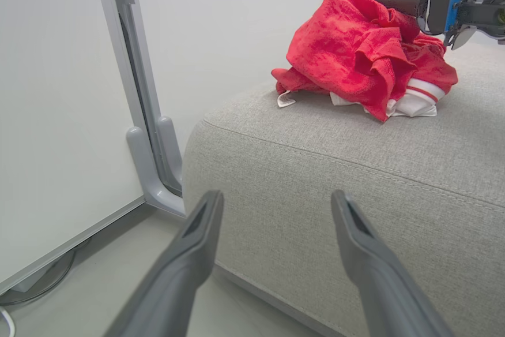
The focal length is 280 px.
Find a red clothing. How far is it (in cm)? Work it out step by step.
Location: (366, 48)
Edge pixels: (288, 50), (445, 50)
Apparent size = 445 − 288 = 157 px
Real size ≈ 17.3 cm
Depth = focal length × real size ÷ apparent size = 280 × 17.3 ÷ 157 = 30.9 cm
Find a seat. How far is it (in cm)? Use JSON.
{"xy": [436, 169], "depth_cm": 25.2}
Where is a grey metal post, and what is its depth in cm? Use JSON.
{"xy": [147, 123], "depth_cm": 63.9}
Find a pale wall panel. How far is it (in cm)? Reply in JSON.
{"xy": [3, 123], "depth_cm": 40.6}
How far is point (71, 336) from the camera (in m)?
0.46
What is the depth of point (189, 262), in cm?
7.5
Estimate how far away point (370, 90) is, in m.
0.30
